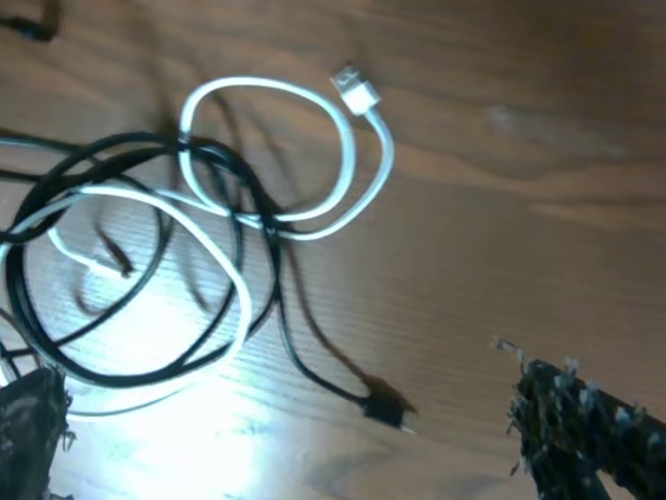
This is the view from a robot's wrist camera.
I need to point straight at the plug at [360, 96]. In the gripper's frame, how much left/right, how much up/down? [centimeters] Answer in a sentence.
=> In the gripper frame, pointing the fingers straight at the plug at [360, 96] calls for a shift of 4.3 cm to the right and 4.4 cm up.
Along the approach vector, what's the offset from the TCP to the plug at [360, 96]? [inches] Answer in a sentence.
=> The fingertips would draw even with the plug at [360, 96] after a forward move of 7.6 in.
